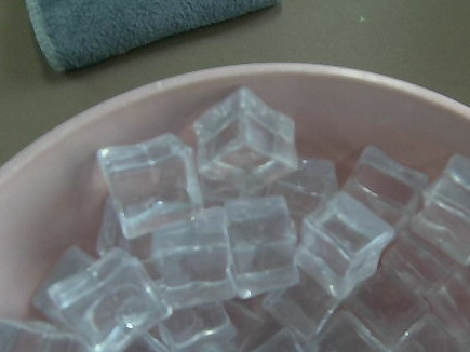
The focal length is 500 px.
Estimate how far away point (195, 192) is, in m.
0.15
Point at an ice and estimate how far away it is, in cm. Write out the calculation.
Pixel: (149, 176)
Edge pixels: (110, 195), (195, 168)
Span in the image = sqrt((195 - 110)^2 + (195 - 168)^2) = 89 px
Real span: about 2.5 cm
Distance from the camera = focal length * real span / span in the image = 500 * 2.5 / 89 = 14.0 cm
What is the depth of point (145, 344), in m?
0.16
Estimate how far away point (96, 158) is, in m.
0.14
